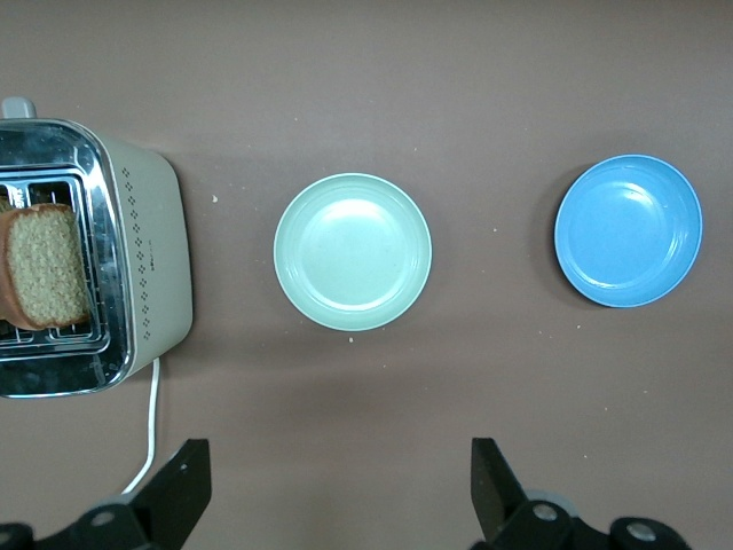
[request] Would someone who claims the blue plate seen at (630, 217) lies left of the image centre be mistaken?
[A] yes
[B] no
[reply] A
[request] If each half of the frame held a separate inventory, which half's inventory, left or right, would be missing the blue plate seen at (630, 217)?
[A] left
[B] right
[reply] A
